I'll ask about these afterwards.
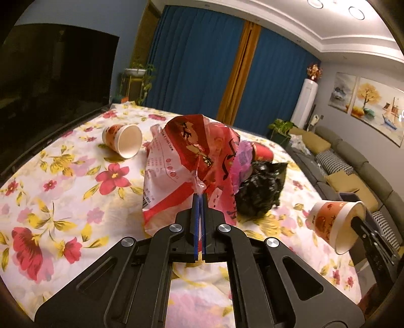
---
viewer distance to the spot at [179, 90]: 2.8 m
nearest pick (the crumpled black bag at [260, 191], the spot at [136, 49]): the crumpled black bag at [260, 191]
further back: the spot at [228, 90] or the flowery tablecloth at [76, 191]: the spot at [228, 90]
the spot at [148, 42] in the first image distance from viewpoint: 2.2 m
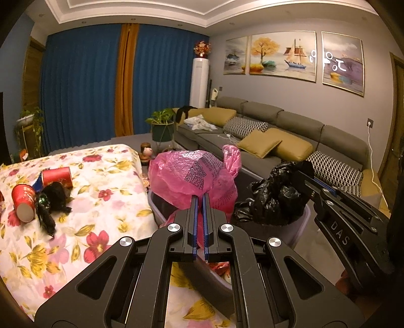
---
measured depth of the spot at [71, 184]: 0.3 m
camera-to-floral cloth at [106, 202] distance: 0.3 m
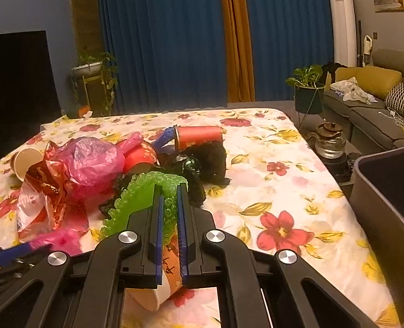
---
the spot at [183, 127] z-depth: 0.4 m
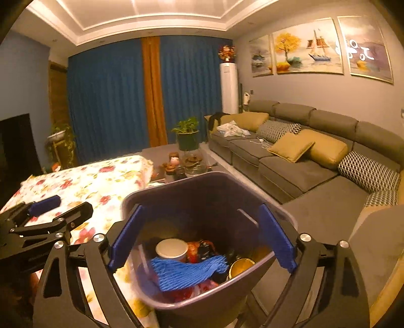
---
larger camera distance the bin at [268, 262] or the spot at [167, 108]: the spot at [167, 108]
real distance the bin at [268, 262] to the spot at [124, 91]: 3.3 m
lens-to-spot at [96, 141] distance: 2.7 m
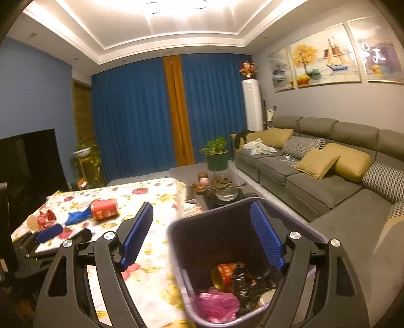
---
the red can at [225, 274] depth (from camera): 0.3 m
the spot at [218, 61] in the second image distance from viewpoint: 2.8 m
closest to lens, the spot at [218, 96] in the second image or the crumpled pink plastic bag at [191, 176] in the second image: the crumpled pink plastic bag at [191, 176] in the second image
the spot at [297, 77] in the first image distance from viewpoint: 2.5 m
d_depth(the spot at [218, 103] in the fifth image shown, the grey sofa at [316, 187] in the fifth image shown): 2.1 m
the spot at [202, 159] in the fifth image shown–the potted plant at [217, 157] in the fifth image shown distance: 2.1 m
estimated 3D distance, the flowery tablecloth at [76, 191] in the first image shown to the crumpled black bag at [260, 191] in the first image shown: 0.3 m
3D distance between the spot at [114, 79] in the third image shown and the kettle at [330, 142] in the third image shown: 2.0 m
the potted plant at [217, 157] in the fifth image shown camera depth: 1.3 m
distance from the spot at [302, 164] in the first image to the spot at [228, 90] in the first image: 2.0 m
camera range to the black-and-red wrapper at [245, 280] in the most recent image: 0.3 m
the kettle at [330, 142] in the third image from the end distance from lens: 0.8 m
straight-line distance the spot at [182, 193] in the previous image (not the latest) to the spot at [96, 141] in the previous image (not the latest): 3.2 m
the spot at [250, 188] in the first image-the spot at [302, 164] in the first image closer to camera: the spot at [250, 188] in the first image
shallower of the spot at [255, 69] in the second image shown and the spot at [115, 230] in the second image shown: the spot at [115, 230] in the second image shown
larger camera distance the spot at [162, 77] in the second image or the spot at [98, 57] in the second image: the spot at [162, 77] in the second image
